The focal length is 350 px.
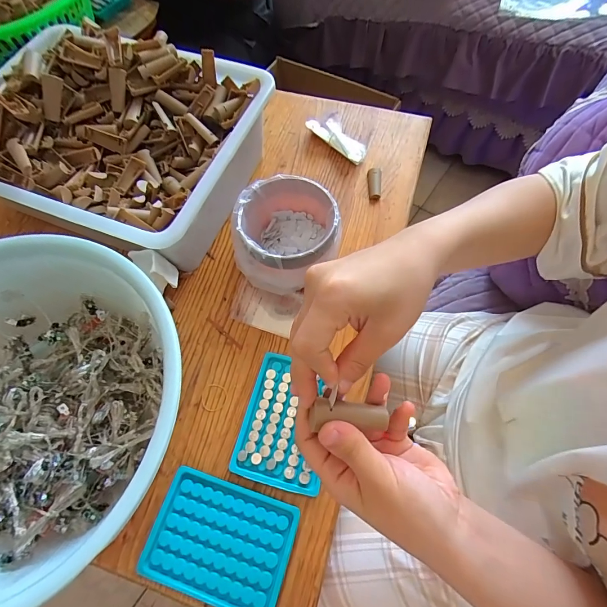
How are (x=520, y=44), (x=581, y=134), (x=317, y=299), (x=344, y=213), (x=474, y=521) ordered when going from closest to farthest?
(x=317, y=299)
(x=474, y=521)
(x=581, y=134)
(x=344, y=213)
(x=520, y=44)

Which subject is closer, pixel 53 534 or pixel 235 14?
pixel 53 534

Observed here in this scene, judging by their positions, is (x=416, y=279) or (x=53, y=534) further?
(x=53, y=534)

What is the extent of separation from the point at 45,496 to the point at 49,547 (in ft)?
0.15

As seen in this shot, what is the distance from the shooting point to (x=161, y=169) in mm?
454

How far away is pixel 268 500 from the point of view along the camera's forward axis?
35.1 centimetres

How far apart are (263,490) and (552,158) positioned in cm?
47.4

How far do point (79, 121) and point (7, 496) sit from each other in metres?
0.42

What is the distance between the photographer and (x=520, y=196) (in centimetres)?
28.7

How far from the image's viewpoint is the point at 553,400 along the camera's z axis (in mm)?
264

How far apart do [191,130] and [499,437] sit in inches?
19.25

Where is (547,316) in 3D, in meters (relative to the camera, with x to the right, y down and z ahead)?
(0.283, 0.015, 0.408)

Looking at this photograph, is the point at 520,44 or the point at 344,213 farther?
the point at 520,44

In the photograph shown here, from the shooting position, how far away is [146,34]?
2.526ft

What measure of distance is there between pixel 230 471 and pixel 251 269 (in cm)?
22.1

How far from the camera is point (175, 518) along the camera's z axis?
1.137 ft

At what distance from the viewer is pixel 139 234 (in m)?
0.36

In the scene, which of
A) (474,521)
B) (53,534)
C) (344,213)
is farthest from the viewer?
(344,213)

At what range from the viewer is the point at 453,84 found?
909 mm

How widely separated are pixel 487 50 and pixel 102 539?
3.668 feet

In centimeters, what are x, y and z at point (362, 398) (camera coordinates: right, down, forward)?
(3.9, 6.3, 23.3)

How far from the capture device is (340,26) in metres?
1.02

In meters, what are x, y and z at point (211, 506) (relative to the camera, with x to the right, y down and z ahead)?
(-0.091, 0.203, 0.351)
